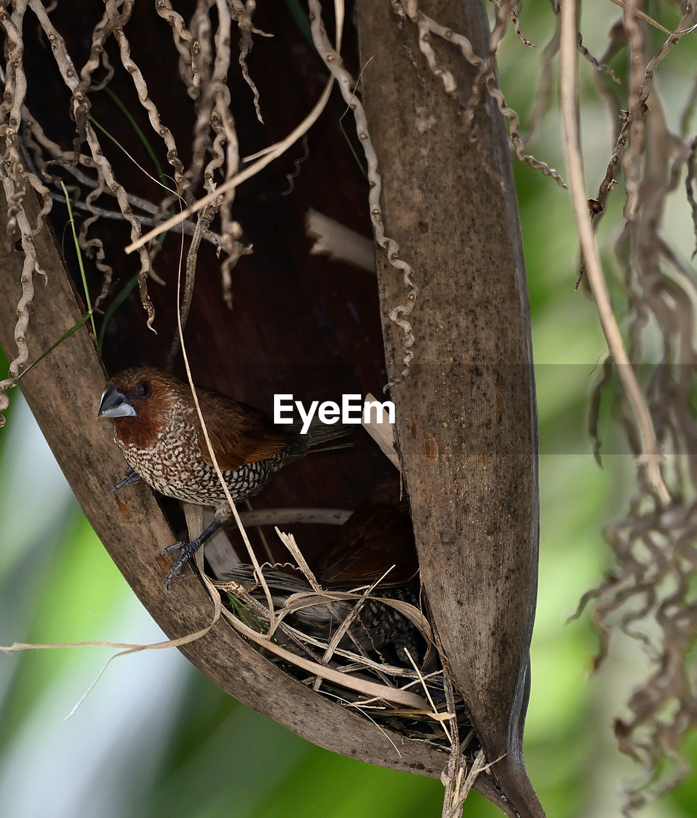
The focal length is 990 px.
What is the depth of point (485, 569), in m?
0.354
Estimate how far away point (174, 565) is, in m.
0.376
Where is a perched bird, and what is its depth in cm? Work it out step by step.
Pixel: (185, 447)
Edges: (99, 413), (344, 435)
Size in pixels = √((344 − 99)² + (435 − 413)²) = 246 px
True size ≈ 9.6 cm
Depth = focal length × true size ÷ size in pixels = 990 × 9.6 ÷ 246 = 38.6 cm
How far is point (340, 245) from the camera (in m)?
0.431
